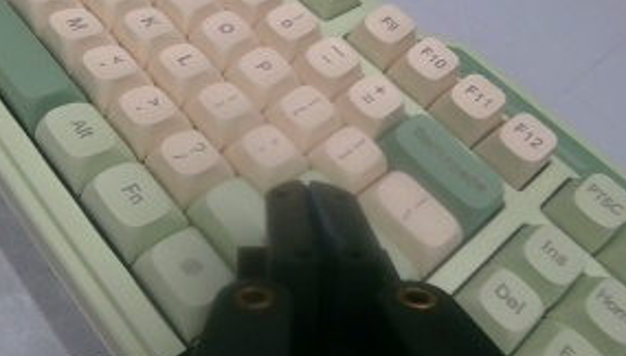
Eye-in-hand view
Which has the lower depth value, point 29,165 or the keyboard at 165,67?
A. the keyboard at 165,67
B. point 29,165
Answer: B. point 29,165
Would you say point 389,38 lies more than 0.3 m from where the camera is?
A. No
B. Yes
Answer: A. No
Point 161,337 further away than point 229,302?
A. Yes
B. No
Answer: A. Yes
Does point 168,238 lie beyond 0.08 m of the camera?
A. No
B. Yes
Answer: B. Yes
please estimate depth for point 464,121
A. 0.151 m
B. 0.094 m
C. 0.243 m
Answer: A. 0.151 m
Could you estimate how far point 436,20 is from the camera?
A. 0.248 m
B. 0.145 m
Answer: A. 0.248 m
